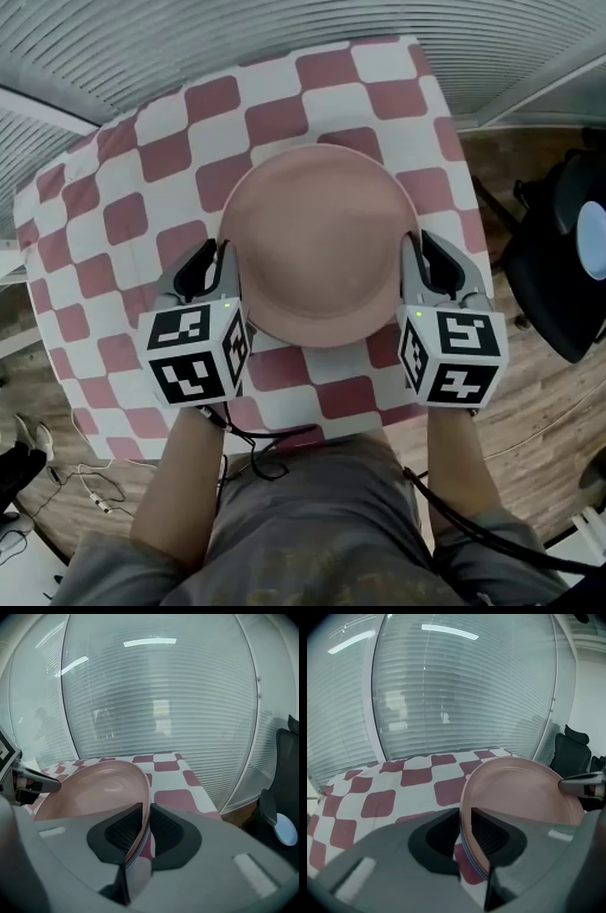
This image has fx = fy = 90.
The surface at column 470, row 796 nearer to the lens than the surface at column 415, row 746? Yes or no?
yes
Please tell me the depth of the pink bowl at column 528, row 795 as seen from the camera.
around 14.1 centimeters
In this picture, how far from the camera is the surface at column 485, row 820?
around 7.0 centimeters
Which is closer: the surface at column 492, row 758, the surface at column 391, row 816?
the surface at column 391, row 816
